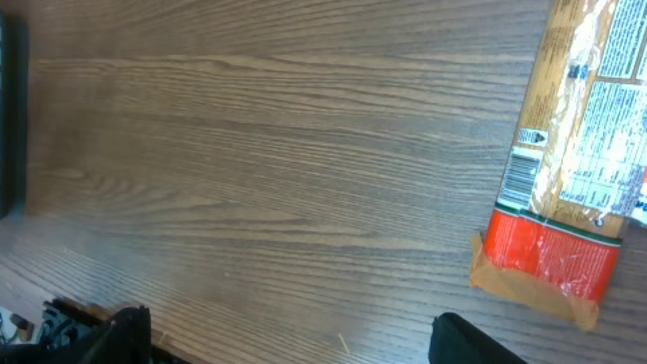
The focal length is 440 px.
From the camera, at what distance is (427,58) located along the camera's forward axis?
0.382 m

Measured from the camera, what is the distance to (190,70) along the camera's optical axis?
0.504m

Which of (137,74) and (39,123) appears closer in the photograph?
(137,74)

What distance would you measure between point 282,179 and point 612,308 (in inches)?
11.59

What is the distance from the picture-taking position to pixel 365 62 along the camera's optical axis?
1.336 feet

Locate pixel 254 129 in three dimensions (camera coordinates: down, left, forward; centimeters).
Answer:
(-5.7, 7.5, 46.5)

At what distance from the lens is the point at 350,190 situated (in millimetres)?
417

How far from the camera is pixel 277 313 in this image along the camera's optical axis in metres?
0.458

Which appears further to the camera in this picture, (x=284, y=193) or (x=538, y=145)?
(x=284, y=193)

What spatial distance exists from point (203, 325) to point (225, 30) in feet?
1.125

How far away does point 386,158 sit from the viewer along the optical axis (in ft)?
1.314

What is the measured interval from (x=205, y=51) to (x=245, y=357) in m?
0.350

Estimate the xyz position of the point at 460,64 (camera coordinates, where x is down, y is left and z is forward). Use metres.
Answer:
(-0.098, -0.114, 0.370)

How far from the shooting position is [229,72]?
1.570 feet

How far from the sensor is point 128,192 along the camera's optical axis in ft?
1.828

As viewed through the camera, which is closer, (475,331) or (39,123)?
(475,331)

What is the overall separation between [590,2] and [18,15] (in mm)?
792
